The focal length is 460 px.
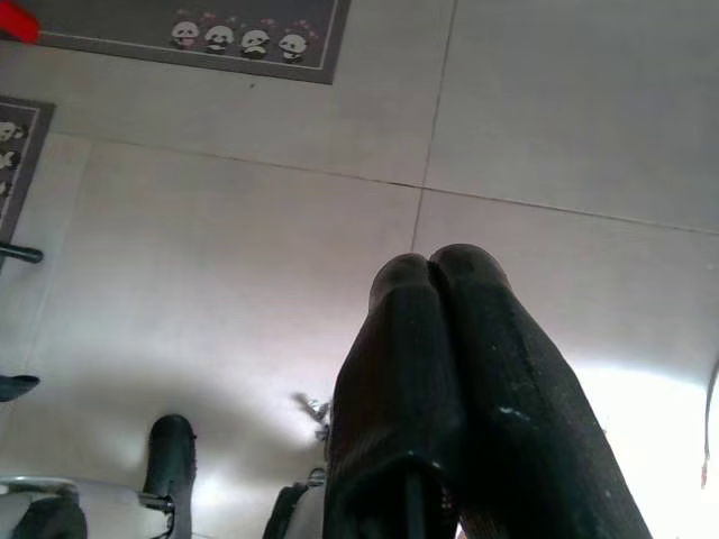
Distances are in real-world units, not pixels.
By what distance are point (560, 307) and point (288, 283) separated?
1.344 ft

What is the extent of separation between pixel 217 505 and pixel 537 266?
1.924 feet

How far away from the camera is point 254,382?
673 mm

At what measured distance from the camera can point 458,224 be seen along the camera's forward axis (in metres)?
0.697

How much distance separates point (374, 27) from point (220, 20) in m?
0.270

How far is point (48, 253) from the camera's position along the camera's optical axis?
73.0cm

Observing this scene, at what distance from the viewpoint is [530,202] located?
69.8 centimetres

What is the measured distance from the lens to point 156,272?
0.710m

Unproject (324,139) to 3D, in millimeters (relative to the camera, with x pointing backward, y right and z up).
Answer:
(-733, -59, 202)

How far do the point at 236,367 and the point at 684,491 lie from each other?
66.1 centimetres

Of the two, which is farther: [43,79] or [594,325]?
[43,79]

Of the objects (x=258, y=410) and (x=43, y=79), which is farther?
(x=43, y=79)

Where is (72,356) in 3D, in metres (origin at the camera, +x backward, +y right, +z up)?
(-0.697, -0.447, -0.143)

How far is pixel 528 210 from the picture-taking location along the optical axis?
69.6 centimetres

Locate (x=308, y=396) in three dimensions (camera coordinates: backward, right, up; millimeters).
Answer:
(-664, -77, -195)

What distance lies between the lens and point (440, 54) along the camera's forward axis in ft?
2.459

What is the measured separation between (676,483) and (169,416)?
733 millimetres

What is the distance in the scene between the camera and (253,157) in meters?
0.736

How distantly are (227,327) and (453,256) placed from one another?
65.2cm

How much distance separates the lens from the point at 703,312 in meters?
0.663
